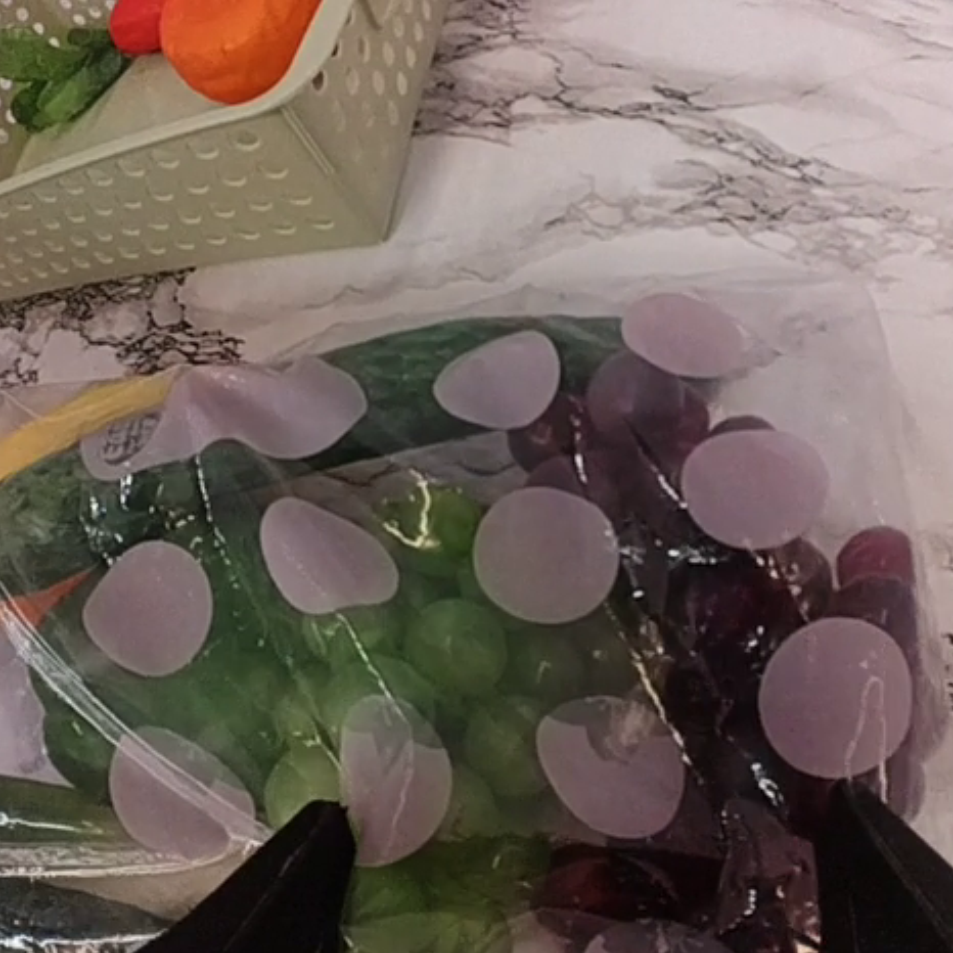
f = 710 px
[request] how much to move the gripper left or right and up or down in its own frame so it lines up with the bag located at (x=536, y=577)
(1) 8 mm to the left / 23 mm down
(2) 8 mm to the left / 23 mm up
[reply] 2
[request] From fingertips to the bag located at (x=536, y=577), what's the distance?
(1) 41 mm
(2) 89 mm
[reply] 1
